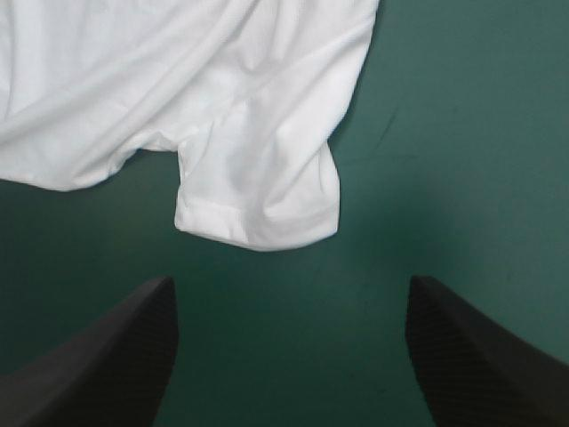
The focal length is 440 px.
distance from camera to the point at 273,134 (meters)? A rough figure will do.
~0.29 m
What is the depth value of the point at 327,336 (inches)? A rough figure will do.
~11 in
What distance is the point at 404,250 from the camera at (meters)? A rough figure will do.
~0.27 m
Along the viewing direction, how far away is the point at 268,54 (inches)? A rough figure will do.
~11 in
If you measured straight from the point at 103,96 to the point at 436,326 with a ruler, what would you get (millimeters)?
~289 mm
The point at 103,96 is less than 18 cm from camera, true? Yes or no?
no
